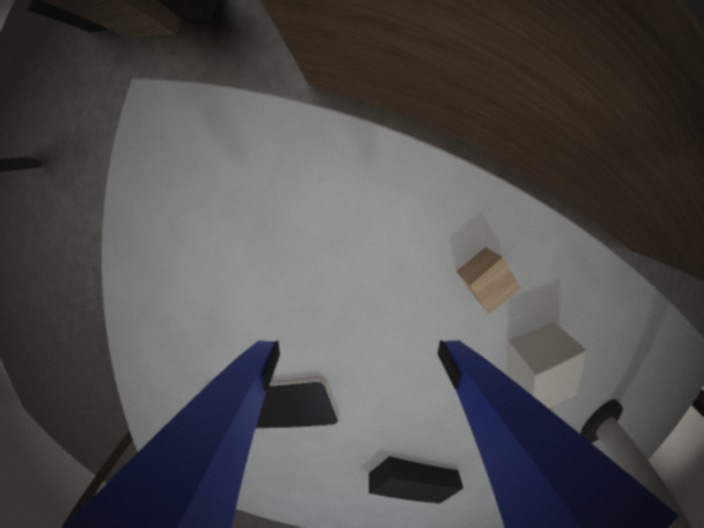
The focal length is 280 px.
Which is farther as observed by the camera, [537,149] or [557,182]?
[557,182]

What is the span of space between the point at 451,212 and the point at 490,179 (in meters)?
0.044

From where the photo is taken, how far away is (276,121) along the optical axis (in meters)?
0.192

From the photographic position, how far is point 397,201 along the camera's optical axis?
20.8cm

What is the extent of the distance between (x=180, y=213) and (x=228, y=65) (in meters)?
0.909

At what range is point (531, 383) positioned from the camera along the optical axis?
0.636 feet

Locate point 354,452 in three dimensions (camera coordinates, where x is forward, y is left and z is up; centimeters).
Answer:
(29.4, -0.3, -23.5)

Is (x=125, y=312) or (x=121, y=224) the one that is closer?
(x=121, y=224)

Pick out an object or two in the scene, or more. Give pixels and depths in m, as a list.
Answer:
- cube (547, 363): 0.190 m
- block (488, 279): 0.190 m
- phone (298, 404): 0.259 m

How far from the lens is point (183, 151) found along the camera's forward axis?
198 millimetres

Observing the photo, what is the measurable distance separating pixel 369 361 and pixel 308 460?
0.625 ft

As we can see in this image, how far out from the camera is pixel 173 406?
0.287 metres

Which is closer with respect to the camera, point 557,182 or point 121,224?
point 121,224

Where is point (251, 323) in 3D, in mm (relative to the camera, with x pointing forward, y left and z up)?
(242, 93, -55)

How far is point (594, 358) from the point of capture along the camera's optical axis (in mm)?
252

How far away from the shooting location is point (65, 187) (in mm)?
875

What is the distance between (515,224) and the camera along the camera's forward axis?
0.210 metres

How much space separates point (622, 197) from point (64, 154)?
231.3 centimetres
